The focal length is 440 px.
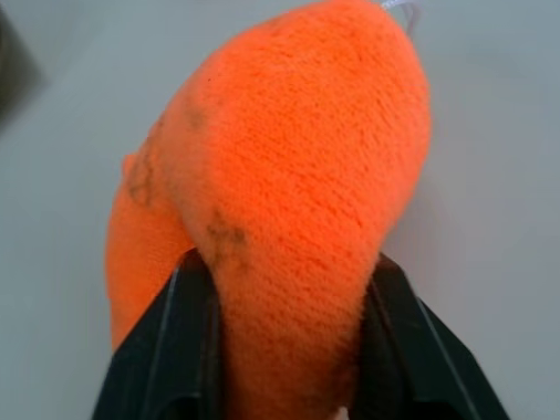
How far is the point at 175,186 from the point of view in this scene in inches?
3.29

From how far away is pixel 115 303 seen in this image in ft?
0.368

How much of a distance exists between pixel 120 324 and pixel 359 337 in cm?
6.9

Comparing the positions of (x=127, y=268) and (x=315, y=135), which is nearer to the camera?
(x=315, y=135)

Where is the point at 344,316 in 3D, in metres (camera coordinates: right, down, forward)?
(0.010, 0.016, 0.067)

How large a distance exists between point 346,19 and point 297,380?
0.216ft

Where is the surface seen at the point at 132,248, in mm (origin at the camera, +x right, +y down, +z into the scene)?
(-37, 9, 106)

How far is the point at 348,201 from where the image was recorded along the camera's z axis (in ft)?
0.227

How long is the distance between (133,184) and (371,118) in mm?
61

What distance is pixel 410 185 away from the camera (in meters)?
0.083

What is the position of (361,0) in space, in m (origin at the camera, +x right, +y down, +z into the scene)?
(0.017, -0.043, 0.089)

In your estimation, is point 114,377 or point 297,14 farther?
point 297,14

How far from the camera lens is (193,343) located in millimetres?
60

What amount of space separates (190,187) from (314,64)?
0.031 meters

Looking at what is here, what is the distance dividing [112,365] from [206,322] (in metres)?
0.014

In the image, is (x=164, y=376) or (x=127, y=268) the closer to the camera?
(x=164, y=376)

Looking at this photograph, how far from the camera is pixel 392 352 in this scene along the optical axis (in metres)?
0.062

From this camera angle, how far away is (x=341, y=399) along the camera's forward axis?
0.074m

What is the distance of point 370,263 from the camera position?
0.071 meters

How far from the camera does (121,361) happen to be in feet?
0.197
